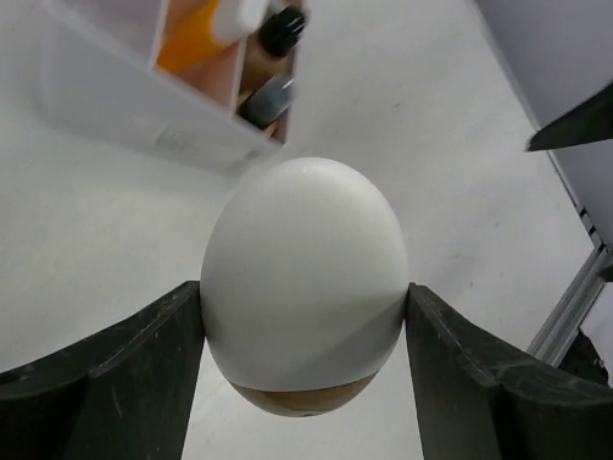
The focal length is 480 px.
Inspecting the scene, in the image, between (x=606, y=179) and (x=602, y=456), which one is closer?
(x=602, y=456)

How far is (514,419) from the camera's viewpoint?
0.202ft

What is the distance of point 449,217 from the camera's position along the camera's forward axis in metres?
0.488

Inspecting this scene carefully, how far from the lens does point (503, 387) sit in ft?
0.226

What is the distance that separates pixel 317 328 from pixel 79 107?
0.227 metres

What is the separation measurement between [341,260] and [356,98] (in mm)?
348

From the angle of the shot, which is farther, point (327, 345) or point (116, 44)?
point (116, 44)

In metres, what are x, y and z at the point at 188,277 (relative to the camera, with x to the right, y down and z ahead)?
(-0.083, 0.034, 0.341)

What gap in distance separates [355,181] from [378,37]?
39.6 cm

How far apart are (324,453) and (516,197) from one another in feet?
1.192

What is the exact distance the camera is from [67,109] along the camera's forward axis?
0.291m

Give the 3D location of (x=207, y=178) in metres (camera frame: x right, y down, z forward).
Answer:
(-0.073, -0.038, 0.361)

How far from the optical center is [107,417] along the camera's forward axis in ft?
0.271

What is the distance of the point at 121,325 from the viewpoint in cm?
10.7

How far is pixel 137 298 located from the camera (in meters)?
0.321

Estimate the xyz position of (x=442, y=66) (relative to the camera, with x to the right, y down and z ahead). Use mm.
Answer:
(151, -180, 525)

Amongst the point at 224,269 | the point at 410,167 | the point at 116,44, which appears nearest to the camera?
the point at 224,269

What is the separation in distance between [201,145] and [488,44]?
0.423 metres

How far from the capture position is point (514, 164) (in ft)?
1.841

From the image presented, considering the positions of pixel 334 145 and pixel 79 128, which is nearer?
pixel 79 128

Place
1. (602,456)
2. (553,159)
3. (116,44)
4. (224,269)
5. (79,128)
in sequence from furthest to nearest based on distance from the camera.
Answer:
(553,159) → (79,128) → (116,44) → (224,269) → (602,456)

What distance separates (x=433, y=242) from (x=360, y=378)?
13.49 inches

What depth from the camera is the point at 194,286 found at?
0.141 m
